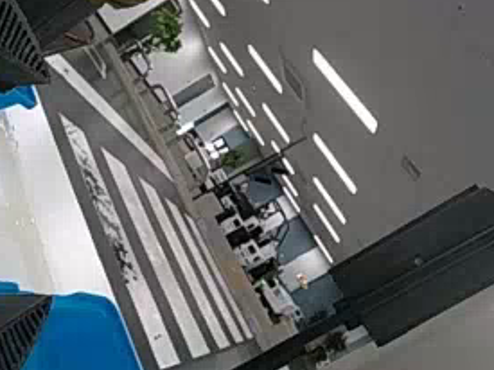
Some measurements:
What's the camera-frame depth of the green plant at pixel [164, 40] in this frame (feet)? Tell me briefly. Close to 26.5 feet.
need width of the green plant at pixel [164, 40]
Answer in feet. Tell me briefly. Approximately 1.9 feet.
